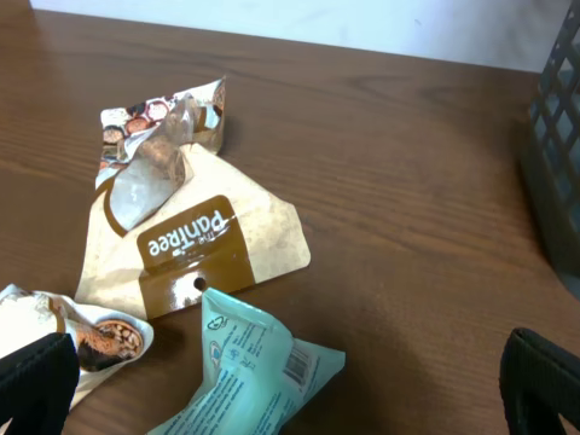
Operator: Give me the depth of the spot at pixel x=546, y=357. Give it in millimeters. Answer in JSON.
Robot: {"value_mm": 79}
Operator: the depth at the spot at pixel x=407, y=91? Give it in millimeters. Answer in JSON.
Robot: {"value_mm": 471}
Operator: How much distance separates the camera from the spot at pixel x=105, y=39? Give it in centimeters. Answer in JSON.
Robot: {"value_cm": 52.9}
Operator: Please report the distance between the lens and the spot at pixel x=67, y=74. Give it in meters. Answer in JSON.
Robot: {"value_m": 0.454}
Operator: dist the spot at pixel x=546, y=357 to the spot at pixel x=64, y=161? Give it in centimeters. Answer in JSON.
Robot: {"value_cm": 37.3}
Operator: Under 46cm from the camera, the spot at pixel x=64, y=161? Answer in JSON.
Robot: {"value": true}
